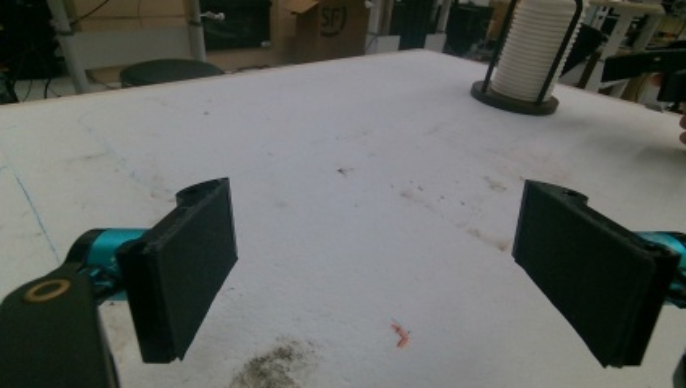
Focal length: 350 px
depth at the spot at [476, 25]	3.14 m
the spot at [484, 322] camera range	0.16 m
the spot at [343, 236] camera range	0.20 m
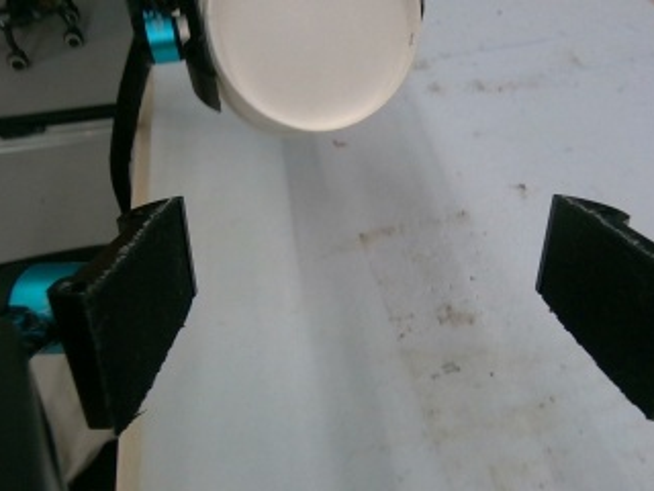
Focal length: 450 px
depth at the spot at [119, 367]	0.07 m
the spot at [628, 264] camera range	0.08 m
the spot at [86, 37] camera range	1.89 m
